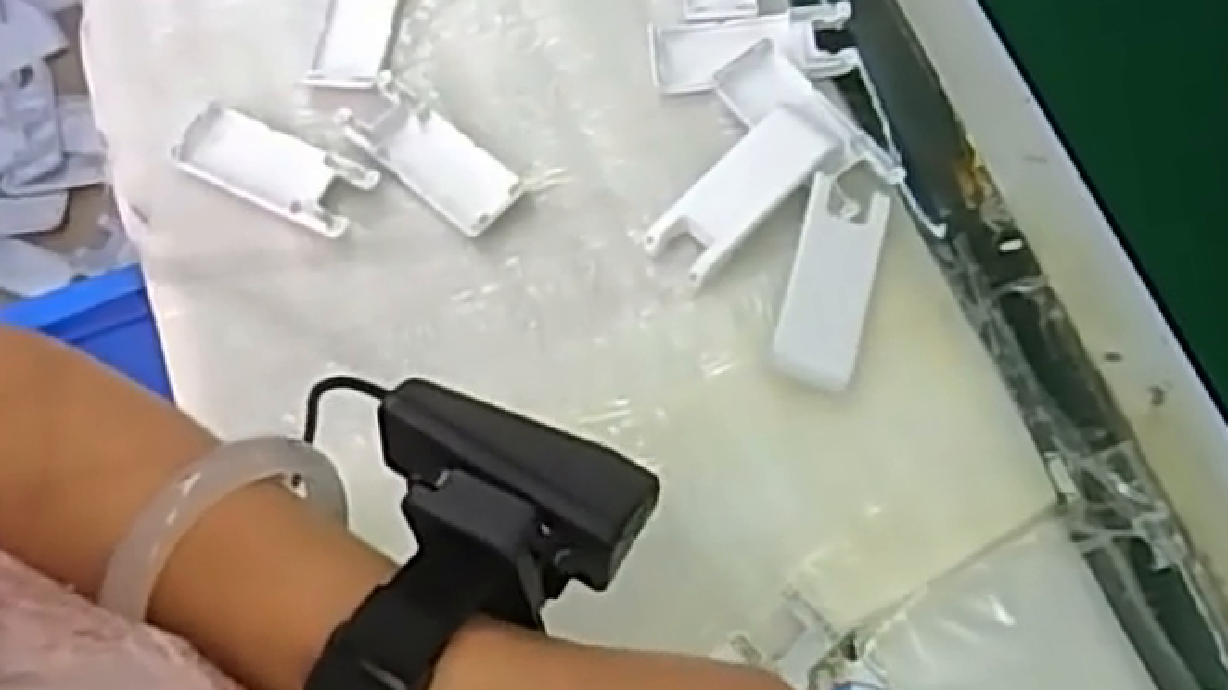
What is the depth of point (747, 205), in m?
0.61
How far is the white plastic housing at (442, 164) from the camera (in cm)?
63.7
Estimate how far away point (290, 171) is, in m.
0.63
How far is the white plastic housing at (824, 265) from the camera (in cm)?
59.1
